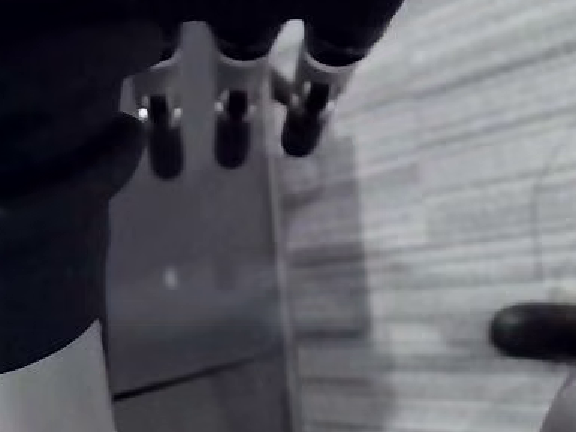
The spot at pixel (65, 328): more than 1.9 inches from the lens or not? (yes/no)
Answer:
Yes
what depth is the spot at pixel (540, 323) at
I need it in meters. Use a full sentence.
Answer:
Seen from the camera, the spot at pixel (540, 323) lies at a depth of 0.530 meters.
